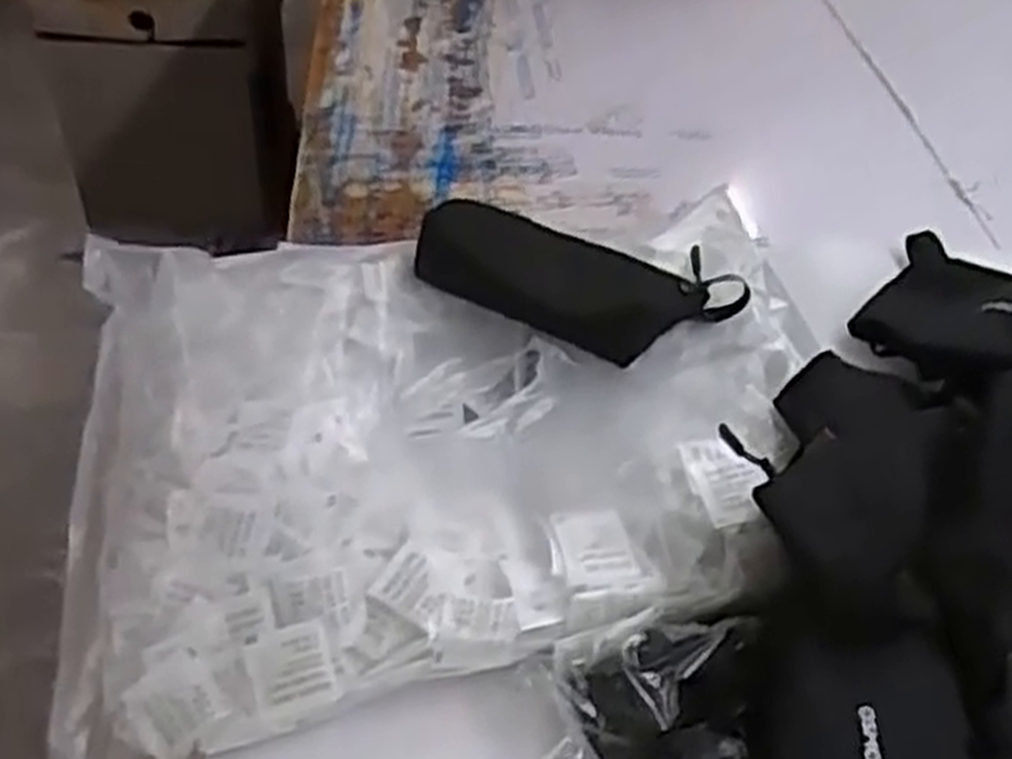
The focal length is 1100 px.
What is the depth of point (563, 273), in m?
0.714
